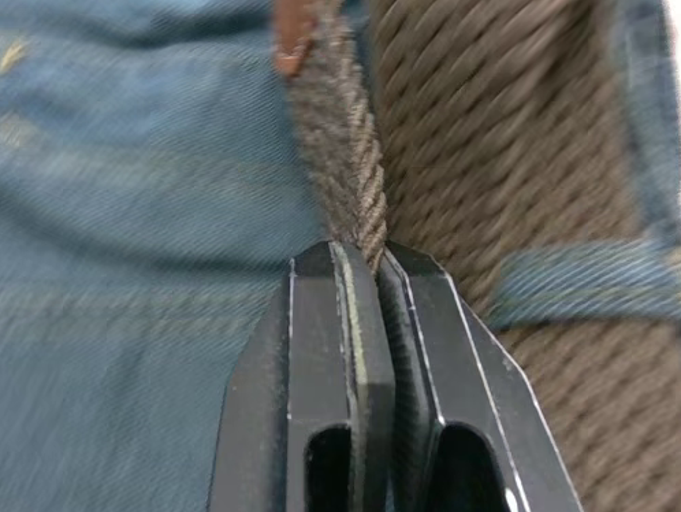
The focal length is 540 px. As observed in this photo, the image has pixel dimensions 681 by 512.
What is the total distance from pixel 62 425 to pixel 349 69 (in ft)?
0.312

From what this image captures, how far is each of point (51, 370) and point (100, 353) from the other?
0.036ft

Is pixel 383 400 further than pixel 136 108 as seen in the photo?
No

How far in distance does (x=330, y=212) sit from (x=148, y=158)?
0.252 ft

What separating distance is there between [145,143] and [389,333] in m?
0.113

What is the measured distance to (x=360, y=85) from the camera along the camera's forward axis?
0.089 meters

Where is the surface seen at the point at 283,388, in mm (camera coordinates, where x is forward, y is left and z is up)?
(61, 6, -15)

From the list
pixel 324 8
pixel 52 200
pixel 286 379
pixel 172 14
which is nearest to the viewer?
pixel 286 379

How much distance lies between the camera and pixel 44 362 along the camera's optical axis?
12.1 cm

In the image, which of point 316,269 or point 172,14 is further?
point 172,14

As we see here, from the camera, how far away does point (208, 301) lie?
0.434ft

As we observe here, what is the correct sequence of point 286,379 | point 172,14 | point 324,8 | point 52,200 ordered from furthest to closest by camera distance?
point 172,14 → point 52,200 → point 324,8 → point 286,379

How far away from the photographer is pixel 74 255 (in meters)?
0.134

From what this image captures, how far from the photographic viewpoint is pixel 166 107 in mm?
165

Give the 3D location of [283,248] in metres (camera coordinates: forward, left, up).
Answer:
(0.139, 0.015, 0.002)

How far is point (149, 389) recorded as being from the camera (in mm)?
121

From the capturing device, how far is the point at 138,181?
0.146m

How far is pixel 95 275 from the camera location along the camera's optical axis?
0.132 metres

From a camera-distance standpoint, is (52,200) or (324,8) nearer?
(324,8)

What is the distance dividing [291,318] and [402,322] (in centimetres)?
1.4

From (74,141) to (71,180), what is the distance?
0.047 feet

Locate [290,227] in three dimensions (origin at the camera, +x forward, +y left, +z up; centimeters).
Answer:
(14.1, 1.3, 0.7)

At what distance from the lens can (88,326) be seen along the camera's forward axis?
0.126m
